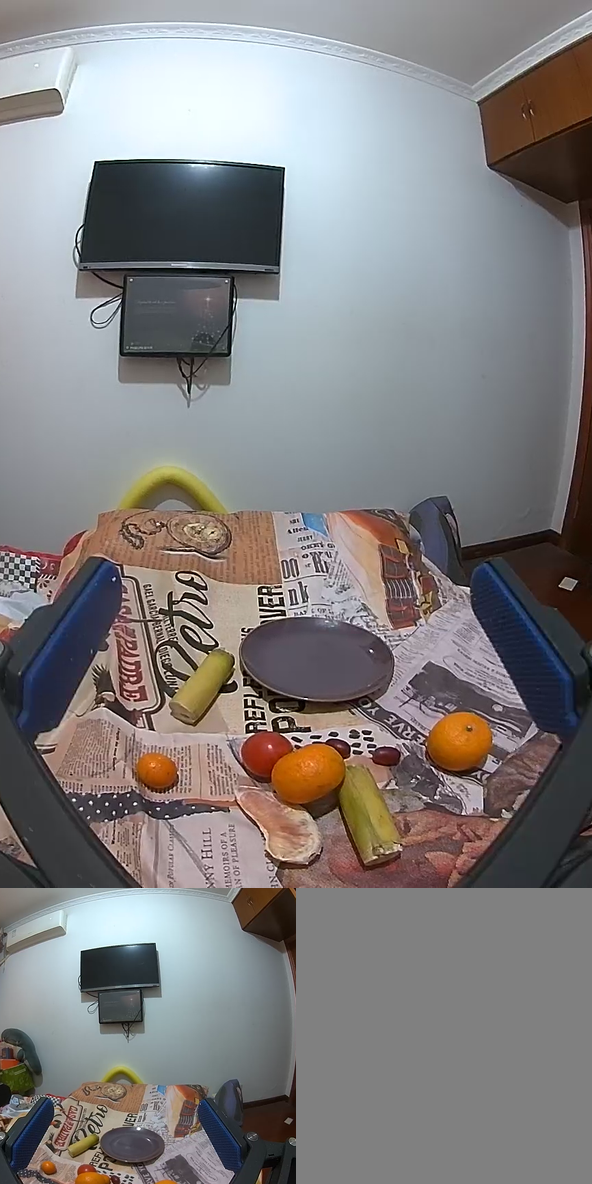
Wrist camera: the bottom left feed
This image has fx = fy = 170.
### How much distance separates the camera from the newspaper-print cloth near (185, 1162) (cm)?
37 cm

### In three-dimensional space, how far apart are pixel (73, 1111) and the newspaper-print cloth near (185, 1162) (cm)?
49 cm

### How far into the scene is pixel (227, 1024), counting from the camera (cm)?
157 cm

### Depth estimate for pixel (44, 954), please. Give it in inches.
60 in

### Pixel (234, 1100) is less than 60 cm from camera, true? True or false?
false

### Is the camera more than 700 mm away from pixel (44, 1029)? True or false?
true

